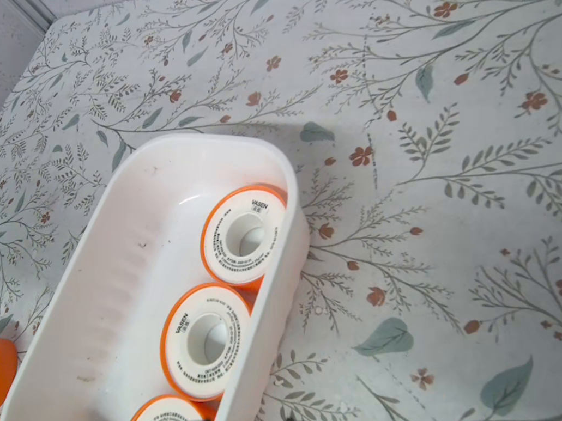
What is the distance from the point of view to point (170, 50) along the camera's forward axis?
456 mm

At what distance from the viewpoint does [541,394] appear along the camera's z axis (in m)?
0.189

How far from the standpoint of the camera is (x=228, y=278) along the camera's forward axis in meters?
0.250

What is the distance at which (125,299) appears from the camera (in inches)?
11.67

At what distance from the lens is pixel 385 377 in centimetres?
21.5

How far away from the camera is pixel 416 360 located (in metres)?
0.214

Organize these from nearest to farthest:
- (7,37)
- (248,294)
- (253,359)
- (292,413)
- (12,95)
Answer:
(253,359), (292,413), (248,294), (12,95), (7,37)

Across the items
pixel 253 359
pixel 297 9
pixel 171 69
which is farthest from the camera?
pixel 171 69

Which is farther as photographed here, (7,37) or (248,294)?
(7,37)

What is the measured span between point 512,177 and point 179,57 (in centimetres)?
36.5

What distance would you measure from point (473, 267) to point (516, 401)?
0.223ft

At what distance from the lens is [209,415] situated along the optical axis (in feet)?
0.715

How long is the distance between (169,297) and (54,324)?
0.283 feet

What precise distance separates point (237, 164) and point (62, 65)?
45.9cm

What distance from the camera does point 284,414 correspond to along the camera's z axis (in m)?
0.224

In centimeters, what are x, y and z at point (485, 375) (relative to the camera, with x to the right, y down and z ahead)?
(10.7, 8.2, 20.0)

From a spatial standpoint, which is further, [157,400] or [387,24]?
[387,24]

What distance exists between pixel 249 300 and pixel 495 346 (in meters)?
0.145

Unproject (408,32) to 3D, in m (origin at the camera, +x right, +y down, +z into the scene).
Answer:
(0.103, -0.135, 0.324)

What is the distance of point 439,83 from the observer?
29.1 centimetres

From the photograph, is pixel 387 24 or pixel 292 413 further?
pixel 387 24

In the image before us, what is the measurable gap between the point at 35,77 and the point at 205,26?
1.112 ft

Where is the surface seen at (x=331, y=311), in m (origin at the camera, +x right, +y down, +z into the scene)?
(0.032, 0.063, 0.242)
